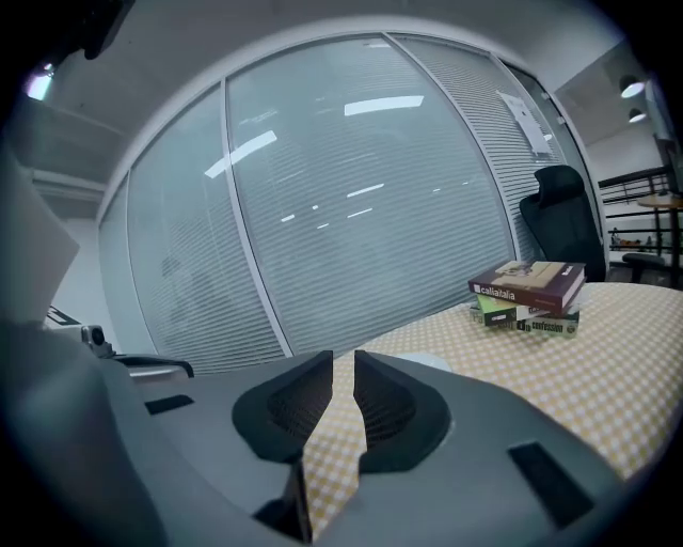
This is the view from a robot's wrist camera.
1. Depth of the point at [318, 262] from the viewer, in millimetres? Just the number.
577
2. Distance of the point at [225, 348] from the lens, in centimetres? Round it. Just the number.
62
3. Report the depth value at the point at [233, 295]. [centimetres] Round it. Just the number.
60
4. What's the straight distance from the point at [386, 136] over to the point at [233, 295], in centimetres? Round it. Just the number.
90
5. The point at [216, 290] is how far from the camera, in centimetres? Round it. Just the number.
60
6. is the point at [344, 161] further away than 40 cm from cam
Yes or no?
yes
